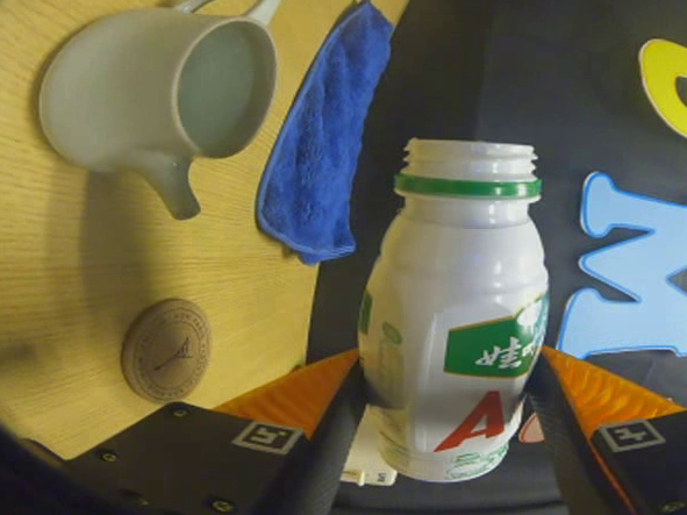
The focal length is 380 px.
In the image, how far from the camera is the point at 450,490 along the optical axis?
18.58 inches

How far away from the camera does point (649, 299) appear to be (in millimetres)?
443

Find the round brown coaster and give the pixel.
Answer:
(166, 349)

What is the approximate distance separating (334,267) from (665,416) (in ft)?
1.59

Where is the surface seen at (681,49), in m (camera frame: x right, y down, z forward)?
(0.617, -0.460, 0.406)

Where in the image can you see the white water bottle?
(458, 305)

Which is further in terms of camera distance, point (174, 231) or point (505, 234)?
point (174, 231)

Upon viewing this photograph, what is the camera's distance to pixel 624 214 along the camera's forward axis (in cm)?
46.4

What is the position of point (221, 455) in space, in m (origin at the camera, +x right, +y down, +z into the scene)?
(-0.030, 0.050, 0.073)

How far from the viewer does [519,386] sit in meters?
0.10

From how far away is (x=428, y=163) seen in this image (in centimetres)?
9.5

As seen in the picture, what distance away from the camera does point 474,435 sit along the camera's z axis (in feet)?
0.36

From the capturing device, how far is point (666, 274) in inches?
17.26

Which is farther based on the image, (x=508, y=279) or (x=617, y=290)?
(x=617, y=290)

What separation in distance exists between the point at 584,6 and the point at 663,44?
177 mm

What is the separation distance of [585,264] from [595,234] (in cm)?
5.6

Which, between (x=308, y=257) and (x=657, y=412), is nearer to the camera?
(x=657, y=412)

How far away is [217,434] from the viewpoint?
0.08m

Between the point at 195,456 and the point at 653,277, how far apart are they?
628 millimetres
